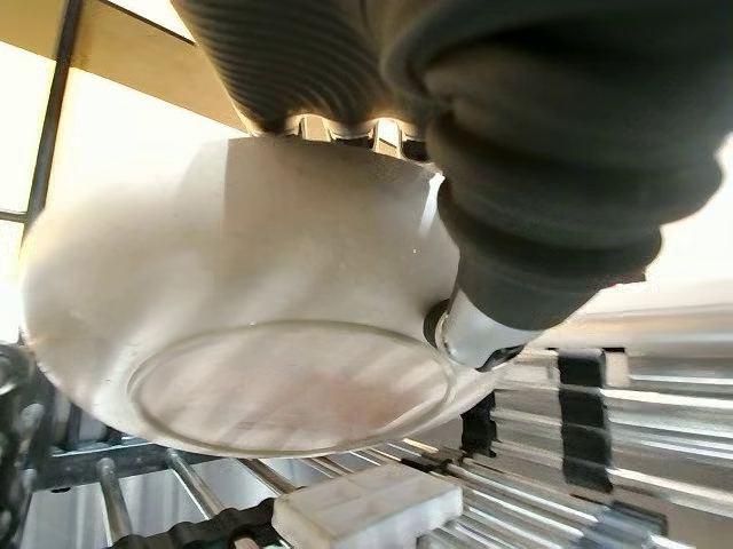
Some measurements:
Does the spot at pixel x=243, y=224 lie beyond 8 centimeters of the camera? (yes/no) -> yes
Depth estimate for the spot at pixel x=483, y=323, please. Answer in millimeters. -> 86 millimeters
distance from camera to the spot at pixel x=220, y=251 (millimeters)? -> 105 millimeters
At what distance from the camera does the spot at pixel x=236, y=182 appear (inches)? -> 4.0 inches
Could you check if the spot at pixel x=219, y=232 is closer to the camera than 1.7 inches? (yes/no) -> no
